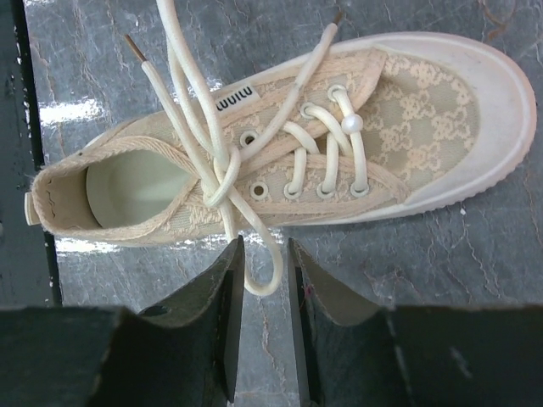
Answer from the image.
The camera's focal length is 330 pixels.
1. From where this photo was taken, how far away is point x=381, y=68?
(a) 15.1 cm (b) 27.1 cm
a
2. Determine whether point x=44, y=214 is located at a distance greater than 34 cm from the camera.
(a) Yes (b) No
b
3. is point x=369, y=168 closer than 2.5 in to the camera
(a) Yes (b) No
b
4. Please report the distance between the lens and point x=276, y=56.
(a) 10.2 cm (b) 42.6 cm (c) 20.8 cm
c
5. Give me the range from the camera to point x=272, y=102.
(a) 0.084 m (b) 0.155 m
b
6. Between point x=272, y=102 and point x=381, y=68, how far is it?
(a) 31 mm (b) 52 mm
b
